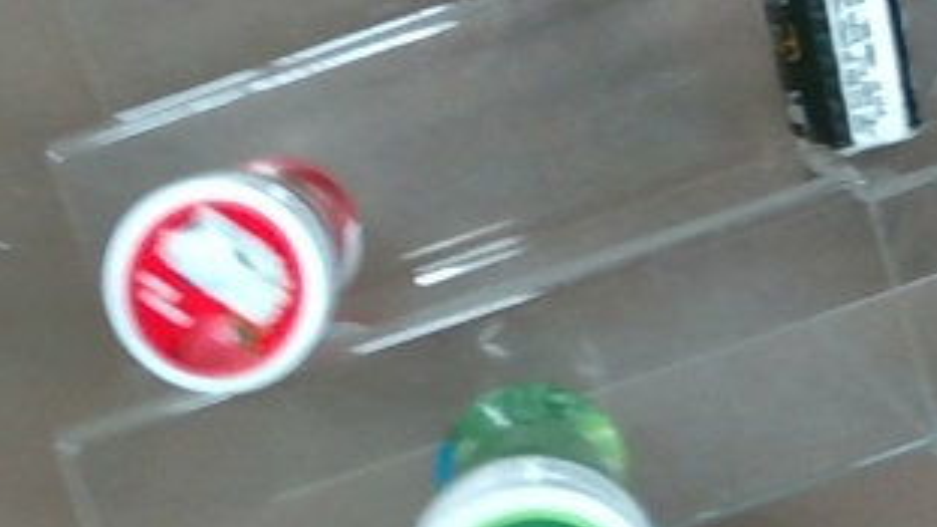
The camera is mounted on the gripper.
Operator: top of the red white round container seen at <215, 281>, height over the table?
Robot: 174mm
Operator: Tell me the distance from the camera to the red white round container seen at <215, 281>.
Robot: 287mm
